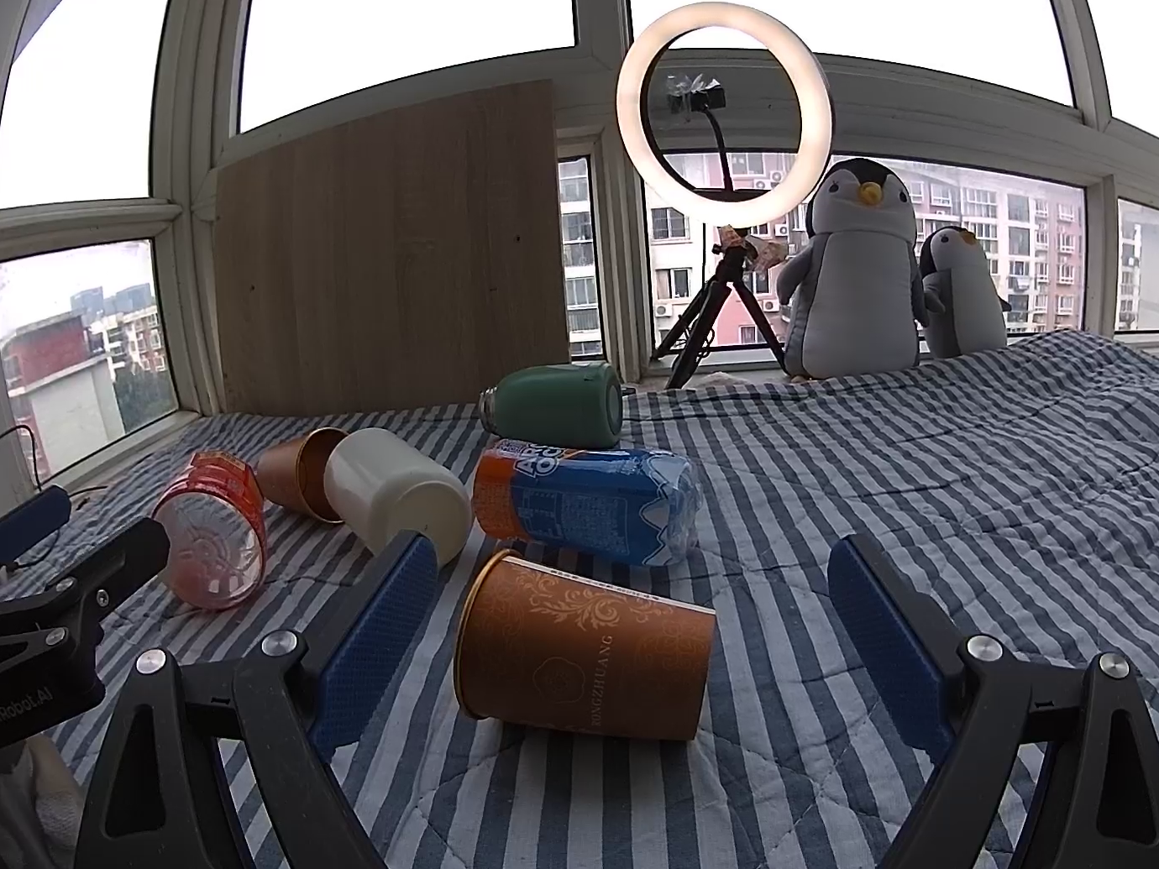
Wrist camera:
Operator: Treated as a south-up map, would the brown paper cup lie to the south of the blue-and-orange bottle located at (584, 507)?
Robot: No.
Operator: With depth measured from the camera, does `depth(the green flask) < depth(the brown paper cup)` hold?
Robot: No.
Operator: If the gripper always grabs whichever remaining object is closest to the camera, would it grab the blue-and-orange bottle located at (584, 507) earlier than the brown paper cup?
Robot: No.
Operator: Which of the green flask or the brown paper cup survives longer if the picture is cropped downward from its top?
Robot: The brown paper cup.
